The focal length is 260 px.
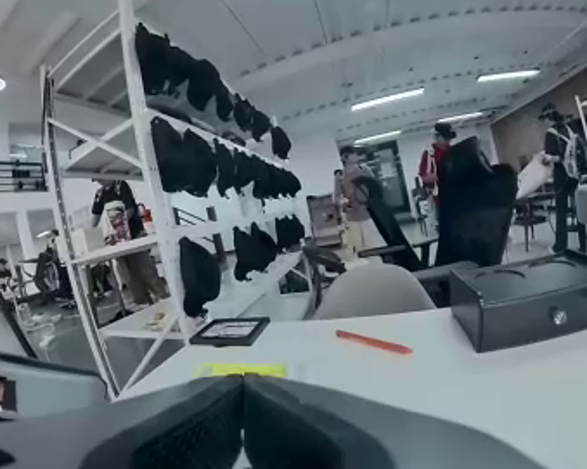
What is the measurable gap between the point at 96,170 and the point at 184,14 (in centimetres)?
171.5

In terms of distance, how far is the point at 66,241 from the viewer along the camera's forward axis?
33.39 inches

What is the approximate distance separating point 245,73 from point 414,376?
3604 mm

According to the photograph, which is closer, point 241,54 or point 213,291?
point 213,291

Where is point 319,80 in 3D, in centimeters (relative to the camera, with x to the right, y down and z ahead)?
(43.9, -226.2, 361.2)

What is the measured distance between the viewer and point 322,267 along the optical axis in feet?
7.85

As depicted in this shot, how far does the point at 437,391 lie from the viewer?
0.26m

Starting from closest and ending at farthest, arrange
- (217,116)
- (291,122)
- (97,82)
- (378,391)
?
(378,391) → (97,82) → (217,116) → (291,122)

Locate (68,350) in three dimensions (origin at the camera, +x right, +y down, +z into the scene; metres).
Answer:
(-1.844, 0.976, 1.556)

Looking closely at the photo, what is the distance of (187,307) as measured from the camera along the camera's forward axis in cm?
74.5

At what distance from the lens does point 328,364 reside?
36.7 centimetres

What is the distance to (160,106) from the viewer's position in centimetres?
99.0

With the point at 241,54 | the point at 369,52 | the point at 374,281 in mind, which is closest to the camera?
the point at 374,281

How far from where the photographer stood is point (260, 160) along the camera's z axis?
60.59 inches

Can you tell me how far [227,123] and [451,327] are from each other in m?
1.54

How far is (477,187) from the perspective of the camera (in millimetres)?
926

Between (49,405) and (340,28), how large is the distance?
11.413 feet

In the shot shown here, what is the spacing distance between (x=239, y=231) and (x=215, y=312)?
0.39 metres

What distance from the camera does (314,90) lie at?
153.94 inches

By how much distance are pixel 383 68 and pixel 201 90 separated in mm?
3548

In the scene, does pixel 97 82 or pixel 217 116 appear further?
pixel 217 116

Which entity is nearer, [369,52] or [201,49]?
[201,49]

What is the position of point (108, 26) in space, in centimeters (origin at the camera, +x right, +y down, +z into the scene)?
(-68.1, -84.3, 71.2)
